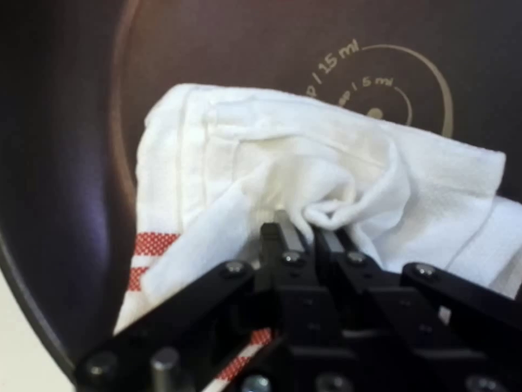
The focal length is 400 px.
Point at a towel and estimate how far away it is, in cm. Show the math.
Position in the image: (252, 151)
Endpoints: (137, 209), (501, 177)
Apparent span = √((501 − 137)² + (209 − 177)²) = 365 px
Physical span ≈ 13.6 cm
Depth = focal length × physical span / apparent span = 400 × 13.6 / 365 = 14.9 cm
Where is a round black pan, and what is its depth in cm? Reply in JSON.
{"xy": [68, 63], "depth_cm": 18.3}
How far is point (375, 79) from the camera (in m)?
0.166
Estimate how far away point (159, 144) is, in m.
0.161
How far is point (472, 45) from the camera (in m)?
0.156
